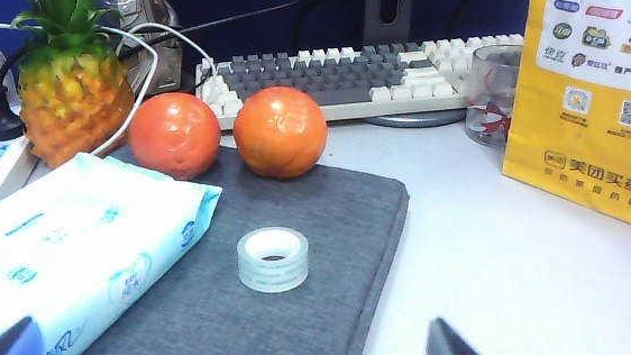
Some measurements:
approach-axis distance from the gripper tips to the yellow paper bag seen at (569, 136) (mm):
297
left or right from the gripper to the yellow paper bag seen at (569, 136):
right
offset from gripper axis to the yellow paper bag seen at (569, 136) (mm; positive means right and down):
(242, 135)
